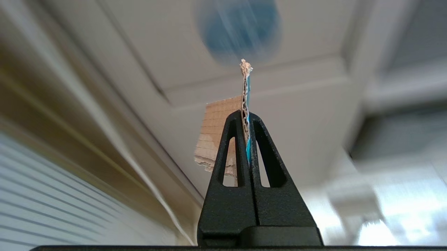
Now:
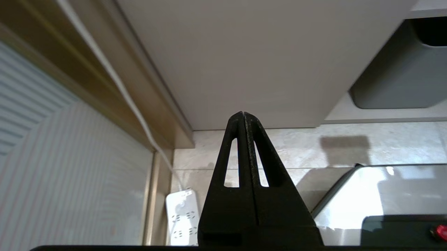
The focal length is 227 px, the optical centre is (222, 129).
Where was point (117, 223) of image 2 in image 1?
out of view
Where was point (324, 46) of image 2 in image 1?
[309, 132]
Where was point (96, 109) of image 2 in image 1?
[130, 205]
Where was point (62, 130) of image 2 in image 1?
[106, 231]
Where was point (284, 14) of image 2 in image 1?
[271, 118]
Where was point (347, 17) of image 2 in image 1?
[320, 113]
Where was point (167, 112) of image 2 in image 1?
[186, 196]
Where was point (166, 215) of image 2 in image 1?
out of view
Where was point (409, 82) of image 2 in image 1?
[395, 143]
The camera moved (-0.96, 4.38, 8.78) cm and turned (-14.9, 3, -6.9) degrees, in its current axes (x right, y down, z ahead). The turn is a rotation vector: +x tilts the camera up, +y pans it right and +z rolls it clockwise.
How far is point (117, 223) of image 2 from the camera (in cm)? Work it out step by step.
Match in image 1: out of view, so can't triangulate
Estimated depth ~ 43.8 cm
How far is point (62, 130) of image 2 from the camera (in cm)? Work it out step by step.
Match in image 1: (106, 231)
Lens distortion: small
Without the rotation = (106, 231) rotated by (14.9, -3, 6.9) degrees = (92, 154)
Shift in x = 92 - 62 = 30 px
Pixels from centre = 92 - 222 = -130 px
Depth = (focal length * move right - pixels from centre * move ahead) / shift = (227 * (-0.96) - (-130) * 8.78) / 30 = (-217.92 - (-1141.4)) / 30 = 923.48 / 30 = 30.8 cm
